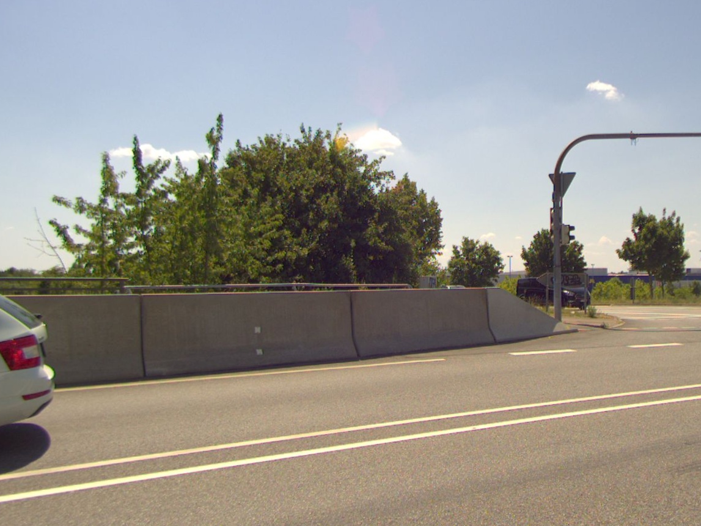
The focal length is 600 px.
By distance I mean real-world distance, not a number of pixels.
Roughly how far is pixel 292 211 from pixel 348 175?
2137 mm

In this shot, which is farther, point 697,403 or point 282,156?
point 282,156

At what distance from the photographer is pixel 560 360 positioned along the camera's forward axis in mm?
9350

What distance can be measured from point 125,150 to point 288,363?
729 cm

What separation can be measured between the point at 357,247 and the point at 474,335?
10.1 m

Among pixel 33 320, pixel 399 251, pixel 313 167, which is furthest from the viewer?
pixel 313 167

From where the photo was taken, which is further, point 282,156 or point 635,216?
point 635,216

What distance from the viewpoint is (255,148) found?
20.9m

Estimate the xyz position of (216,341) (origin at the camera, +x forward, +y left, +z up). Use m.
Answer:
(9.62, 2.07, -1.18)

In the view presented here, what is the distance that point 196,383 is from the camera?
7.68 metres

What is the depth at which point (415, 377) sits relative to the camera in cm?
798

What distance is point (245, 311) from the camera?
9950 mm

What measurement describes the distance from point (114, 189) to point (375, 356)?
744 cm

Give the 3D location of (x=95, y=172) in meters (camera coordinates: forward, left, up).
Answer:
(13.10, 5.19, 1.78)

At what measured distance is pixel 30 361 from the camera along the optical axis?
16.9 ft

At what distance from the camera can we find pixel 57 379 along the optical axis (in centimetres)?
527

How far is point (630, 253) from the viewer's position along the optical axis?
2046 inches

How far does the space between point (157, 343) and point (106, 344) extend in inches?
142

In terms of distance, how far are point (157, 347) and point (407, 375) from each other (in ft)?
12.3

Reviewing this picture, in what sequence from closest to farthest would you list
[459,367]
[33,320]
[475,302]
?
[33,320] → [459,367] → [475,302]

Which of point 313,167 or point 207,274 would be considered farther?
point 313,167

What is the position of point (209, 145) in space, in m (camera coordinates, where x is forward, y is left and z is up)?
(13.85, 3.08, 2.49)

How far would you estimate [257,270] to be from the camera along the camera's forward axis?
17.2 m
